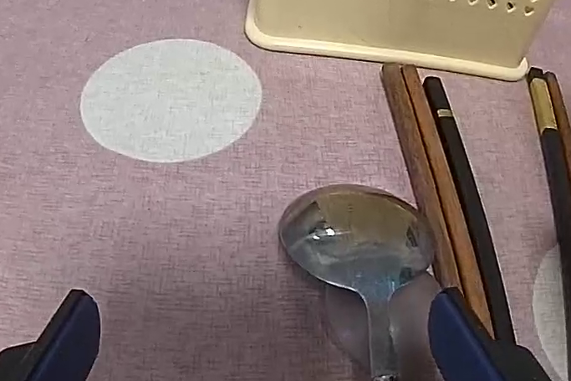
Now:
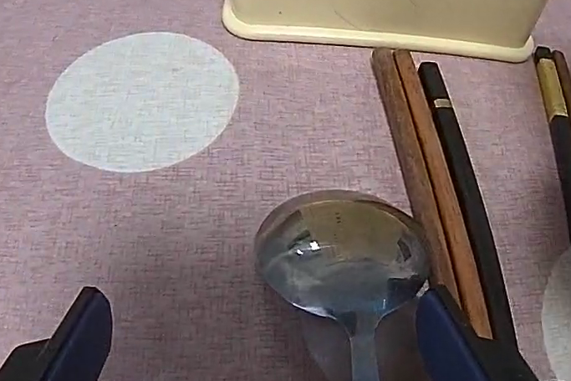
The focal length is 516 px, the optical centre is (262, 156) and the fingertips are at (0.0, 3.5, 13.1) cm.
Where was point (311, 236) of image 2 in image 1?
[327, 224]
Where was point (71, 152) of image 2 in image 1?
[106, 143]
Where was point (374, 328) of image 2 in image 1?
[387, 300]
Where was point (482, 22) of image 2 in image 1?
[481, 42]
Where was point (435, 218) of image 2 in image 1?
[439, 212]
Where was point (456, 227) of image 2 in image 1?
[457, 221]
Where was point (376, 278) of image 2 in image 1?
[388, 260]
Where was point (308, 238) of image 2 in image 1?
[324, 225]
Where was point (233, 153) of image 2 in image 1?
[257, 149]
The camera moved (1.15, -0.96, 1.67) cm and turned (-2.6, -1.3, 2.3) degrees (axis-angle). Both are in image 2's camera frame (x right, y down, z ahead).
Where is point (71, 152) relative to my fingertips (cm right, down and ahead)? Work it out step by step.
In image 1: (106, 143)
Lens distortion: too large to triangulate
Depth by eye ≈ 16.4 cm
Right of the camera ≈ -6.4 cm
Down from the camera ≈ -0.1 cm
From the fingertips = (right, down, depth) - fingertips = (-6.4, -0.1, 16.4) - (0.0, 3.5, 13.1) = (-6.4, -3.6, 3.3) cm
Between the fingers? no
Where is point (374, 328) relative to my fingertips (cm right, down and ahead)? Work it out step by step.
In image 1: (387, 300)
Lens distortion: large, but it has little effect on this depth
Without the rotation = (387, 300) rotated by (2.6, 1.3, -2.3) degrees = (403, 271)
Disparity in y = 271 - 328 = -57 px
Pixels from centre = 271 - 156 = 115 px
Depth = (focal length × move down - pixels from centre × move ahead) / disparity = (516 × (-0.96) - 115 × 1.67) / (-57) = (-495.36 - 192.05) / (-57) = -687.41 / (-57) = 12.1 cm
Right of the camera ≈ 2.8 cm
Down from the camera ≈ 4.3 cm
From the fingertips = (right, down, depth) - fingertips = (2.8, 4.3, 12.1) - (0.0, 3.5, 13.1) = (2.8, 0.8, -1.0) cm
Between the fingers? maybe
